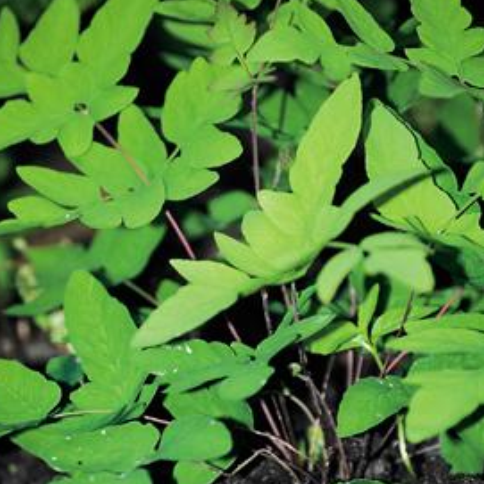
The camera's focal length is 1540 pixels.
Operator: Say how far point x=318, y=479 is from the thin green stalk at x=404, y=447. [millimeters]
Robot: 44 millimeters
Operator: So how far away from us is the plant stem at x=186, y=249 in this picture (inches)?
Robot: 23 inches
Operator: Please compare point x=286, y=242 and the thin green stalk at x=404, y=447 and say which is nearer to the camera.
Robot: Point x=286, y=242
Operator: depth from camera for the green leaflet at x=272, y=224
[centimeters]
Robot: 48 centimeters
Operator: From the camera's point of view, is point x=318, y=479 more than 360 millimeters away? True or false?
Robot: True
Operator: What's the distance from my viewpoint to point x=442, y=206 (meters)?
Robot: 0.50 meters
